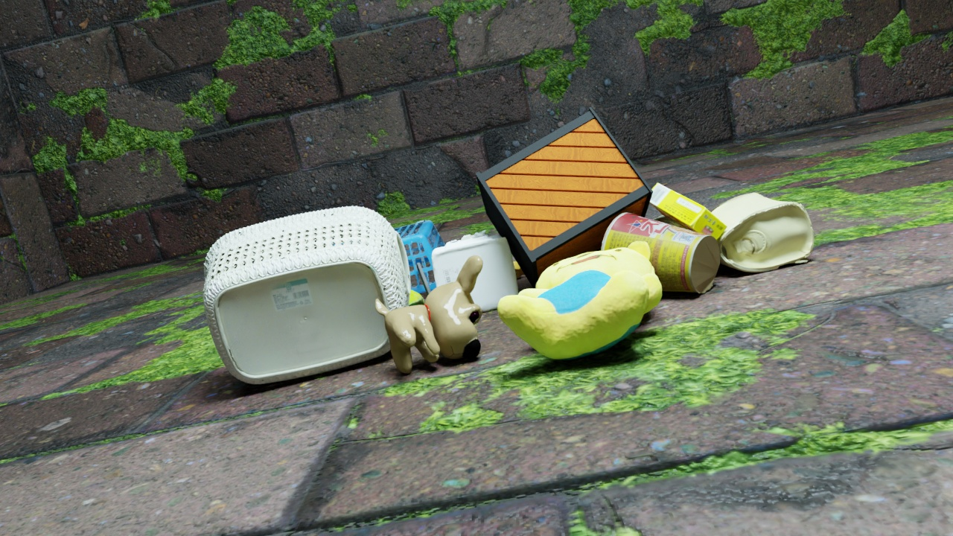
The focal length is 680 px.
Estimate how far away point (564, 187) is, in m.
0.846
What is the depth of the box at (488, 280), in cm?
94.1
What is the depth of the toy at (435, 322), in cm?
73.5
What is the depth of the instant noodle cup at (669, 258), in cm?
81.2
